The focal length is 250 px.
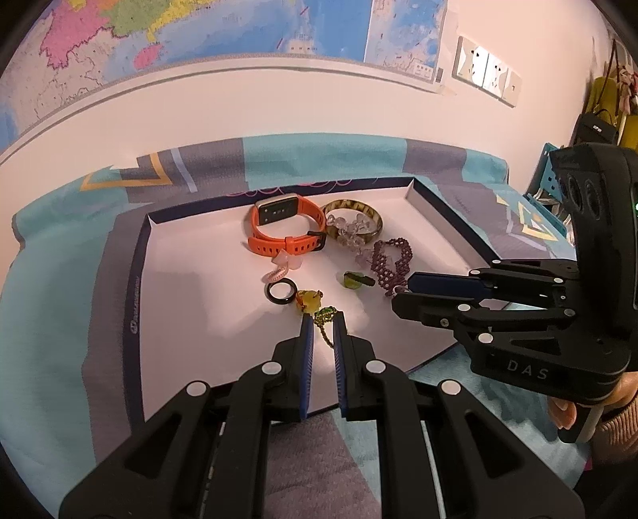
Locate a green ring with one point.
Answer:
(353, 283)

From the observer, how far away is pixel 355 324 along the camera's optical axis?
164 mm

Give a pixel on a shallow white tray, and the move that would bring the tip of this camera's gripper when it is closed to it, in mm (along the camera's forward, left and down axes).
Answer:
(191,319), offset (18, 89, 8)

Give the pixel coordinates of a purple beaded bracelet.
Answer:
(389, 264)

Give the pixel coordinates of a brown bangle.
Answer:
(353, 208)

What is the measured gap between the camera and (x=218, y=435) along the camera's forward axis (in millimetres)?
61

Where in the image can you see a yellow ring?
(309,302)

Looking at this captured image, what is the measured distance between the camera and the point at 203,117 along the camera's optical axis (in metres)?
0.241

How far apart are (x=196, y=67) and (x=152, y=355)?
0.294m

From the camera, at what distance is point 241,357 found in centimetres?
13.7

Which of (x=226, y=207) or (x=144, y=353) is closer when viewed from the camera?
(x=144, y=353)

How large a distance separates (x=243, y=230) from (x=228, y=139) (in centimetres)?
14.6

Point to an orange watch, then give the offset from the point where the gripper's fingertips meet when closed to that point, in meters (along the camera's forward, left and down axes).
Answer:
(285, 228), offset (0.093, 0.032, -0.062)

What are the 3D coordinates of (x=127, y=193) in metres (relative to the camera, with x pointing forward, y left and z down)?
(0.241, 0.257, -0.084)

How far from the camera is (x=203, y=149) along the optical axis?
25.8 centimetres

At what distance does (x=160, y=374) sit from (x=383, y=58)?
0.424 meters

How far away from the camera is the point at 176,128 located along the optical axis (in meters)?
0.236

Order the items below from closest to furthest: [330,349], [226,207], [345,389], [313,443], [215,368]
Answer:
[345,389] < [313,443] < [215,368] < [330,349] < [226,207]

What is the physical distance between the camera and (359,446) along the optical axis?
0.108 meters

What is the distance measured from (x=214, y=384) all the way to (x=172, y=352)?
0.037m

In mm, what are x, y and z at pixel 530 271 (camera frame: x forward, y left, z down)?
(125, -147, 10)

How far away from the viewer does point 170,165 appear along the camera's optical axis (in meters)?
0.247

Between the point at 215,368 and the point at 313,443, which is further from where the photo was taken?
the point at 215,368
